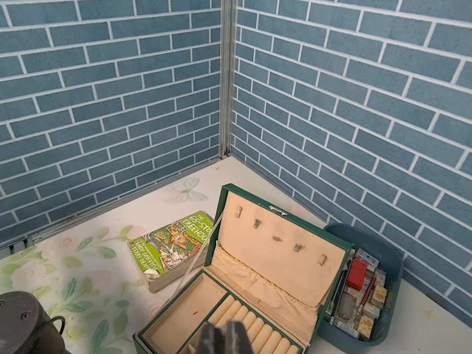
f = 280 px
Input: To correct an aim that landed on the lid when the book was the target, which way in the image should it move, right or left?
Output: left
Input: Someone behind the camera has a finger on the lid. Should I tell them to slide it right or left to reach the book?
Output: left
